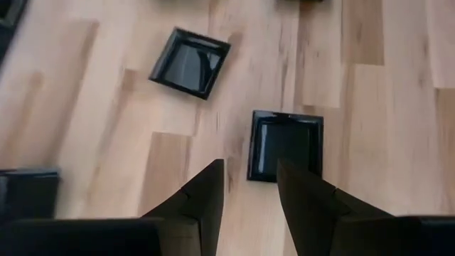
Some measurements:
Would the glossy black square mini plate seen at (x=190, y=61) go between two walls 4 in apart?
Yep
